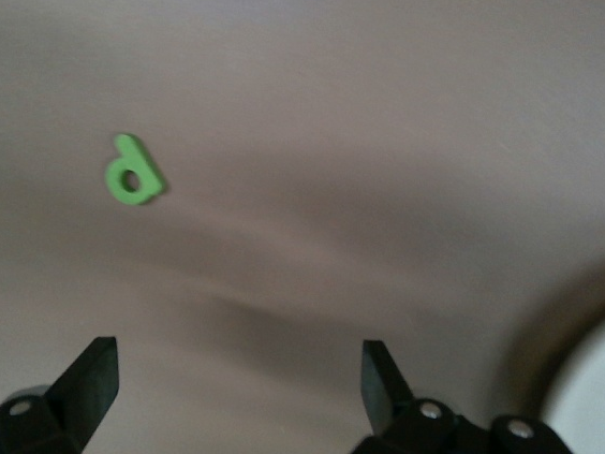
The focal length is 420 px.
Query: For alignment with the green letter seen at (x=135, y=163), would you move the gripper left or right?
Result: left
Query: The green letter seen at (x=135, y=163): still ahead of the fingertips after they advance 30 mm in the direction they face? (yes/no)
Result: yes
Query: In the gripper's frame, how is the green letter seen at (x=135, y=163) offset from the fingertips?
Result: left: 54 mm, up: 72 mm, forward: 45 mm
